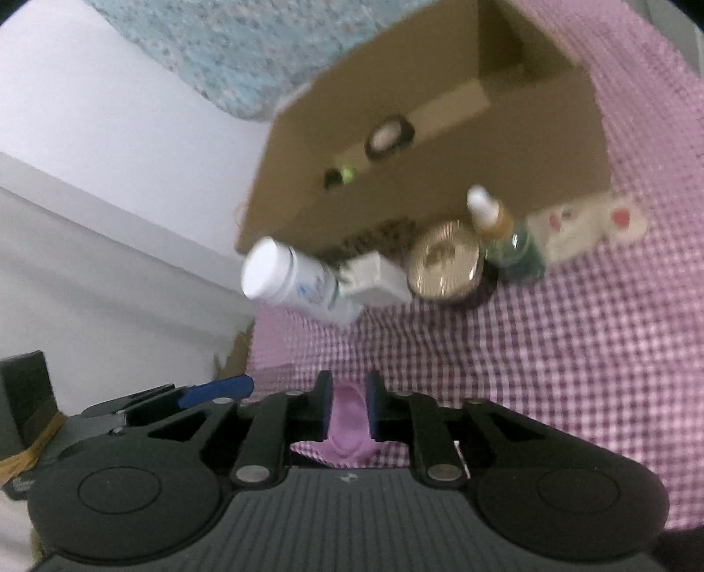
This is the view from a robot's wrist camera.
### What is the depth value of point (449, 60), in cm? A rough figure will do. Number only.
27

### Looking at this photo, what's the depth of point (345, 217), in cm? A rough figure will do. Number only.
22

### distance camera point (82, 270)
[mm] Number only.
850

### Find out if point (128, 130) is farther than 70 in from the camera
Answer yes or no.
No

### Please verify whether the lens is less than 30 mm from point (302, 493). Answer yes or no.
No

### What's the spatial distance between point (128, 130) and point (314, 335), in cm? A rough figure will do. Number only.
89

